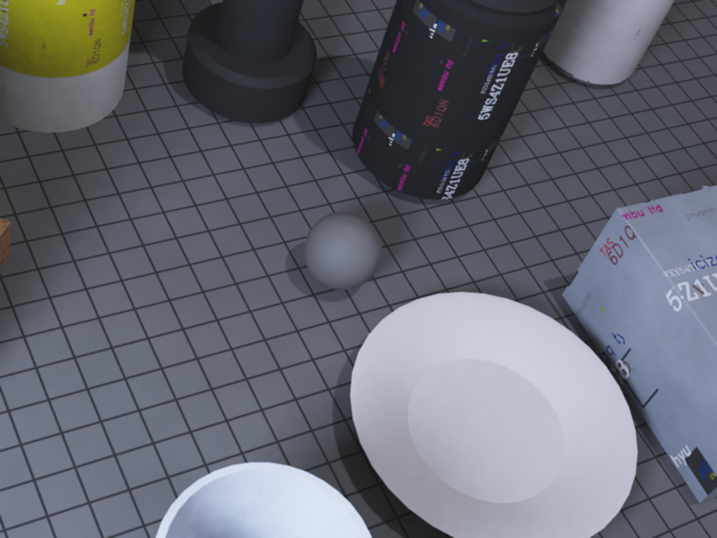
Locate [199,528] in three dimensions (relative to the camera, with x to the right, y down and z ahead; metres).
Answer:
(-0.061, 0.100, 0.442)

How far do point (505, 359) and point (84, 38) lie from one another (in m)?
0.266

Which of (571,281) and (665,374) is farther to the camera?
(571,281)

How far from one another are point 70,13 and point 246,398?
8.04 inches

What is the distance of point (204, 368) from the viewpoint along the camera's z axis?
0.549m

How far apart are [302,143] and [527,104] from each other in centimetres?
16.0

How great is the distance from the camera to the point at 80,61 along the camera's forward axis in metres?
0.585

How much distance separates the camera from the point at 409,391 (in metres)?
0.564

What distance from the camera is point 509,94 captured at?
1.960 feet

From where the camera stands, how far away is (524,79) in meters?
0.596

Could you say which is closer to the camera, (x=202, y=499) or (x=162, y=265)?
(x=202, y=499)

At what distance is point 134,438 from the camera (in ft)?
1.696

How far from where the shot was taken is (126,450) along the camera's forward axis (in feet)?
1.680

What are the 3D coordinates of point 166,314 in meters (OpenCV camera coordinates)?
(-0.094, 0.022, 0.563)

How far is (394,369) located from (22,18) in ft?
0.812

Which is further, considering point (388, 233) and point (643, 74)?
point (643, 74)

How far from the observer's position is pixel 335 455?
1.761 feet
